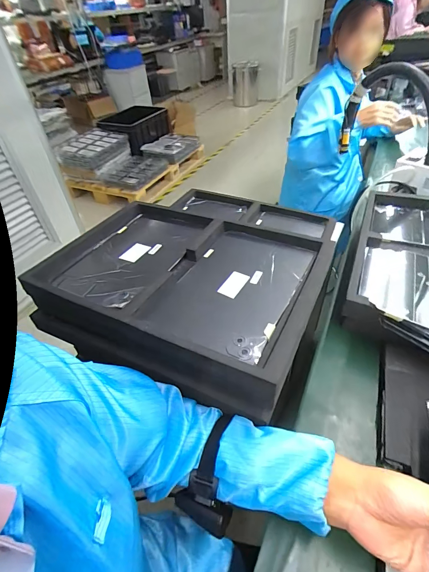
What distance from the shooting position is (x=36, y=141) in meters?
1.270

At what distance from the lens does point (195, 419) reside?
1.233ft

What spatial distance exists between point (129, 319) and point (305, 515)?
28.7 cm

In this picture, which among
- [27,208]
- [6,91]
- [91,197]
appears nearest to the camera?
[6,91]

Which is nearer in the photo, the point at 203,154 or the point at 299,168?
the point at 299,168

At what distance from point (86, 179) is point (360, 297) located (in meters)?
2.094

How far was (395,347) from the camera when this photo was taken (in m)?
0.487

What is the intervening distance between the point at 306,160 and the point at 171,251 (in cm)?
80.8

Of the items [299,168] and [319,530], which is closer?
[319,530]

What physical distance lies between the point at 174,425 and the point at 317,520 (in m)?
0.178

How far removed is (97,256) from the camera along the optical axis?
1.752 feet

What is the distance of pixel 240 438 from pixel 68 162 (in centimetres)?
218.7

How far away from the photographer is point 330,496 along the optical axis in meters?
0.306

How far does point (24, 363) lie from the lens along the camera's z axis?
0.781 feet

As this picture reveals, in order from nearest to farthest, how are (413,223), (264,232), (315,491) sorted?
(315,491)
(264,232)
(413,223)

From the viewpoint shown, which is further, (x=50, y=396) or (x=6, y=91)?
(x=6, y=91)

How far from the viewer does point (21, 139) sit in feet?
4.056

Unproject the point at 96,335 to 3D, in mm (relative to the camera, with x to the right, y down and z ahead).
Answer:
(-180, 76, 463)

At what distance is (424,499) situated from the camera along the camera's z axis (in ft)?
0.903

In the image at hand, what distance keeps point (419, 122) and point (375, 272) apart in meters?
0.588

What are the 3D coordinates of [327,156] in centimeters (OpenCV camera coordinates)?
(39.6, -45.2, 106.1)

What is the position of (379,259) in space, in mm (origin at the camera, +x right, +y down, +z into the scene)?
(732, -119, 1348)

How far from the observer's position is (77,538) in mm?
228
